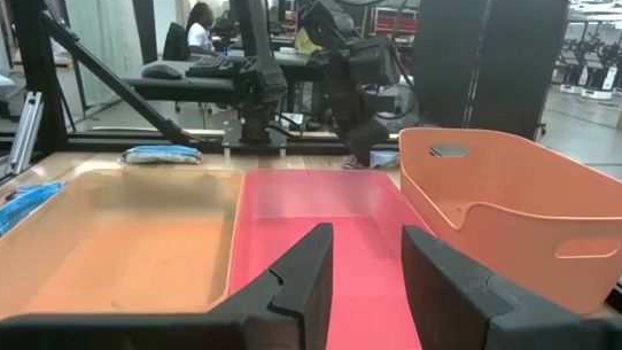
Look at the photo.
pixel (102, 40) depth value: 3754 millimeters.
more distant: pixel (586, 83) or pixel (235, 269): Pixel (586, 83).
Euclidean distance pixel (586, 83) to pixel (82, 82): 5566 millimeters.
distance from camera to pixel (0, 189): 537 millimeters.
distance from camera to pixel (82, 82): 3547 millimeters.
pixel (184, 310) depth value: 331 millimeters.
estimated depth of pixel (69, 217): 412 millimeters.
